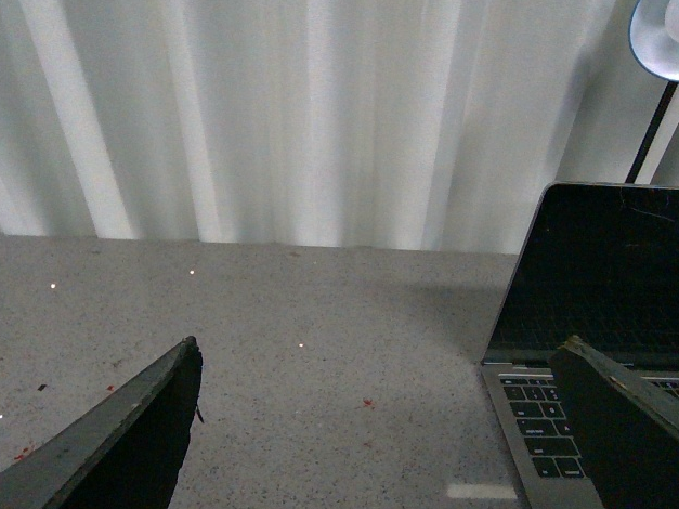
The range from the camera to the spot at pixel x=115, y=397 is 7.5 cm.
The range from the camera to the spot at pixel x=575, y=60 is 50.1 cm.
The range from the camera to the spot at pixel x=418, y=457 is 34.7 cm.
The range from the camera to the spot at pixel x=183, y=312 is 49.1 cm.
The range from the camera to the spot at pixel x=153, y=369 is 8.3 cm.
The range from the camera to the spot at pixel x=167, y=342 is 44.8 cm.
